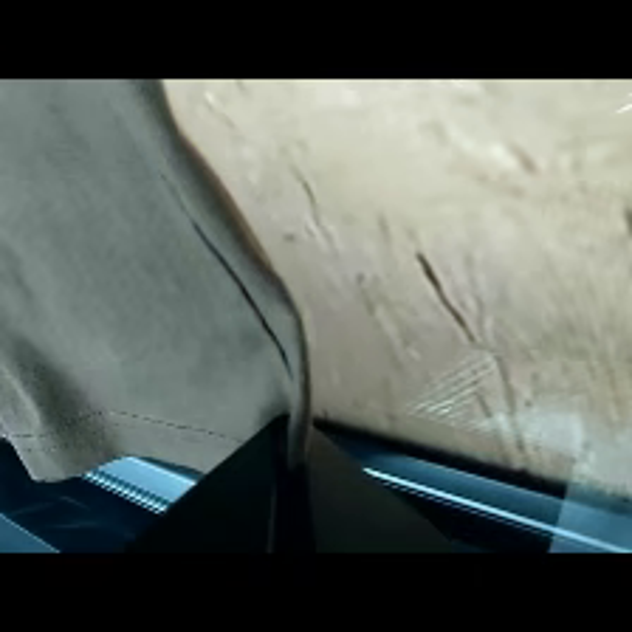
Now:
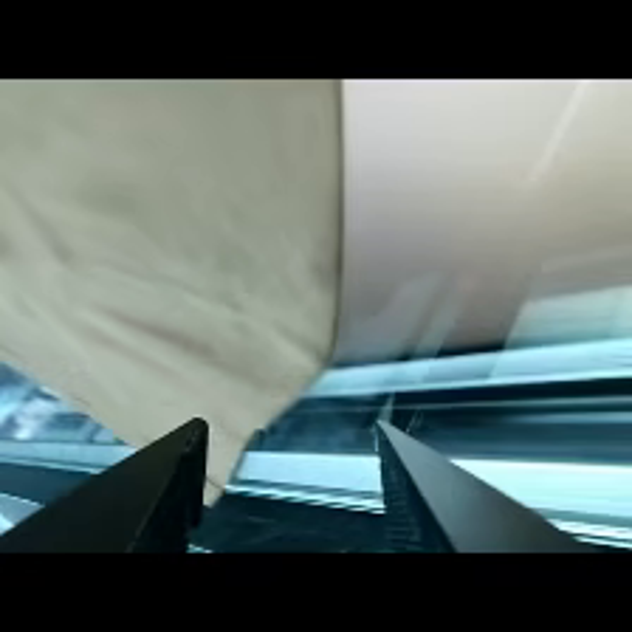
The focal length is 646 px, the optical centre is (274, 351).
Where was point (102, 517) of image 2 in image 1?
on the gripper
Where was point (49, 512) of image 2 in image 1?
on the gripper
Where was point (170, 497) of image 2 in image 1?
on the gripper
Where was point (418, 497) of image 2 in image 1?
on the gripper
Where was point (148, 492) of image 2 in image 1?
on the gripper
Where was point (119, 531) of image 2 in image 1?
on the gripper
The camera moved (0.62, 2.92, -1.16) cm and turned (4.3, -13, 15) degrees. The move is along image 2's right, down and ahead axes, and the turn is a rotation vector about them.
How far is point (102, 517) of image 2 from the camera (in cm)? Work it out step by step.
Same point in image 1: it moves with the camera, so can't triangulate
Depth by eye ≈ 13.5 cm
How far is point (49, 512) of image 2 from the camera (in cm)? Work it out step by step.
Same point in image 1: it moves with the camera, so can't triangulate
Depth by eye ≈ 13.8 cm
